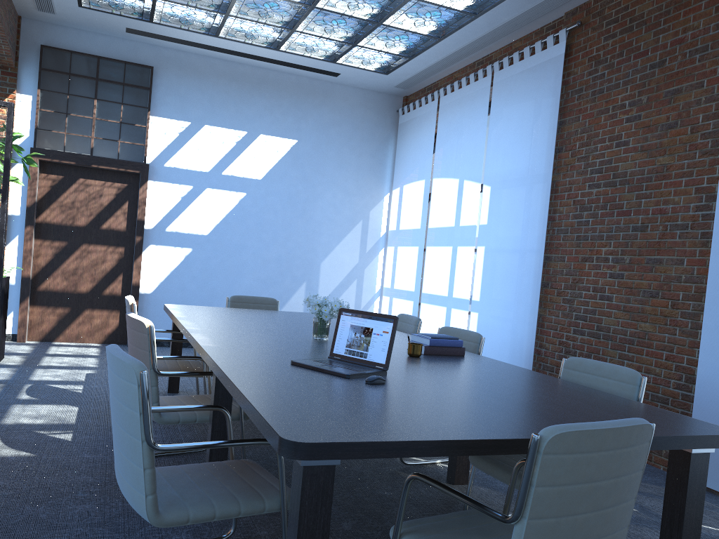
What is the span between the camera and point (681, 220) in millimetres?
4691

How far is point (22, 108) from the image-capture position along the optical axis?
7.71 metres

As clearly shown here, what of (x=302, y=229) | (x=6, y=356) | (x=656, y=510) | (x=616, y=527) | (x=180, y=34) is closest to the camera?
(x=616, y=527)

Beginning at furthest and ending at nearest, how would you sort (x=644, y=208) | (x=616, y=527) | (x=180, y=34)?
1. (x=180, y=34)
2. (x=644, y=208)
3. (x=616, y=527)

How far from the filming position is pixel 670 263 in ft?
15.6

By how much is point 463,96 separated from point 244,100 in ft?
10.1

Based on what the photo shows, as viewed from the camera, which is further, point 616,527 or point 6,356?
point 6,356

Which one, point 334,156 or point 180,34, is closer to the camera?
point 180,34

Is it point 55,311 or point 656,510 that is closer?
point 656,510

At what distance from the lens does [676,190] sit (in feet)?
15.6

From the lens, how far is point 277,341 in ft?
12.6

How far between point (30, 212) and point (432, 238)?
508cm

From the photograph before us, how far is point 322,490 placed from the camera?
5.98 ft

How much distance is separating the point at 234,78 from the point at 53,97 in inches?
91.7

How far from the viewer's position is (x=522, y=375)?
333cm

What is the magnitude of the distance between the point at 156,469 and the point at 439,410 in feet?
3.96

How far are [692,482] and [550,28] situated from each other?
532 centimetres

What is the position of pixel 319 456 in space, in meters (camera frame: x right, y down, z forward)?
(-0.11, 0.45, 1.72)

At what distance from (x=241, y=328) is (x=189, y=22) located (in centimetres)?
472

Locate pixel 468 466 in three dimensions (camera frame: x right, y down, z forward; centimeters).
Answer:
(69, 109, 394)

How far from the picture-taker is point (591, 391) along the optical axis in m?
3.03

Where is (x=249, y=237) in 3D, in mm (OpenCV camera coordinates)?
(-1563, -808, 8850)

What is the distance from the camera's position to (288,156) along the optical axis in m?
8.98
